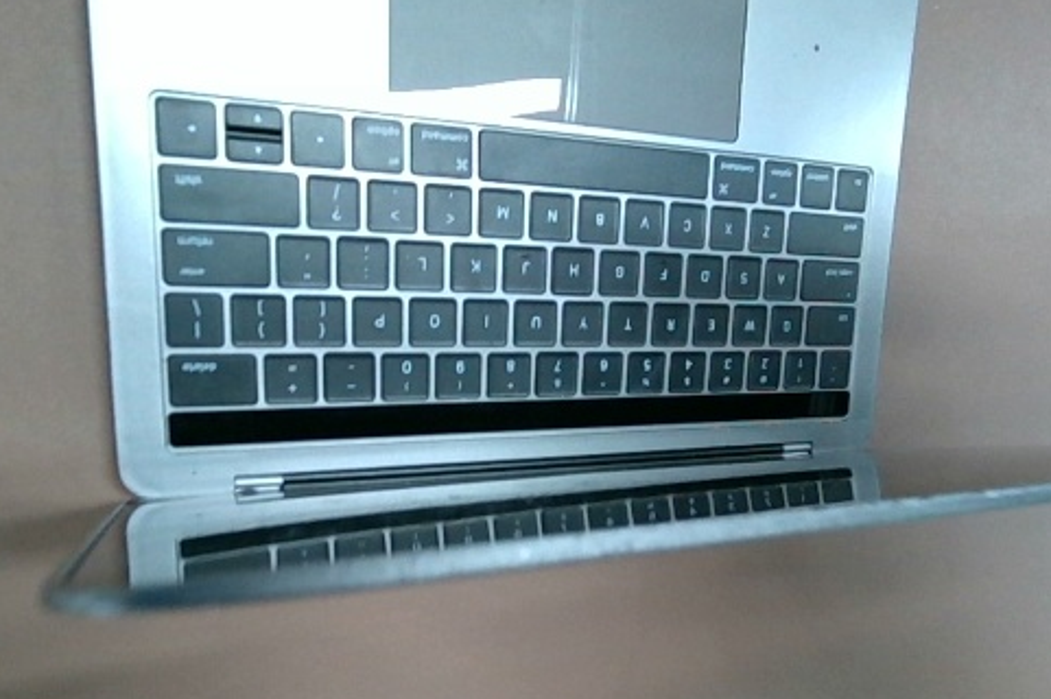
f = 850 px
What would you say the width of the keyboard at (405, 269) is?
The real width of the keyboard at (405, 269) is roughly 10.0 centimetres.
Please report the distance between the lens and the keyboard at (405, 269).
From where the picture was taken, the keyboard at (405, 269) is about 27.7 centimetres away.
